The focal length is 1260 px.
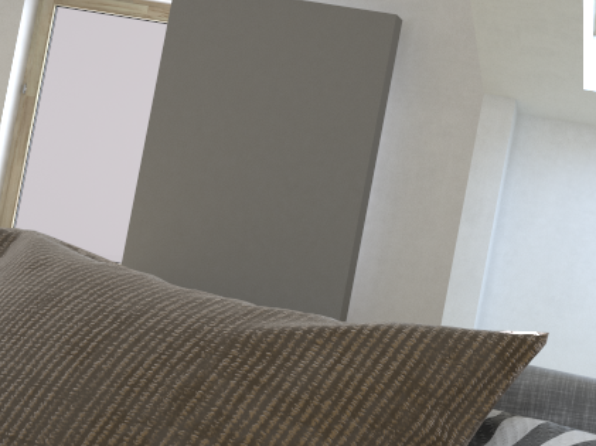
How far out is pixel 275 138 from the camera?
28.4 ft

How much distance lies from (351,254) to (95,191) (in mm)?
2220

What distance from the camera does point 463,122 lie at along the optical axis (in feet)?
28.2

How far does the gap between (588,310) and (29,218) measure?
4.43 meters

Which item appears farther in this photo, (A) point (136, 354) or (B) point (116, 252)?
(B) point (116, 252)

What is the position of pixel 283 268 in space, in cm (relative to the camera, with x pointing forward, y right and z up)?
(858, -9, -31)

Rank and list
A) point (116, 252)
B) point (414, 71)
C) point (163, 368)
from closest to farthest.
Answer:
point (163, 368) → point (414, 71) → point (116, 252)

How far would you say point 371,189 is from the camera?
28.7 ft

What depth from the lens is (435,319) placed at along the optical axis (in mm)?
8579

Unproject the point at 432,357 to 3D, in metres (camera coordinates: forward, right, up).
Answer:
(0.96, 0.10, -0.10)

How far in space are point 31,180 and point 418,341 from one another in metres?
9.04

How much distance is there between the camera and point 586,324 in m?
7.45

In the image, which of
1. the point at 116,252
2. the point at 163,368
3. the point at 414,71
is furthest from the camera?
the point at 116,252

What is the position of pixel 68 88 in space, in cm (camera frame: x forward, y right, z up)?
(970, -170, 101)

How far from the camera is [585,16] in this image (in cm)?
656

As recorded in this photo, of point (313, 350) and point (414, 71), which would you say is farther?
point (414, 71)

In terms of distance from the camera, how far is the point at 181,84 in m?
8.87

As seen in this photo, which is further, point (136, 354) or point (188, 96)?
point (188, 96)

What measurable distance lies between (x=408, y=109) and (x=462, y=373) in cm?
783

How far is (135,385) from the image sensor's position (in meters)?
0.93

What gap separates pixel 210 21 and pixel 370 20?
1.14 m

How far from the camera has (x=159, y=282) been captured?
1061 mm

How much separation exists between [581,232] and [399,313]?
1.64 metres
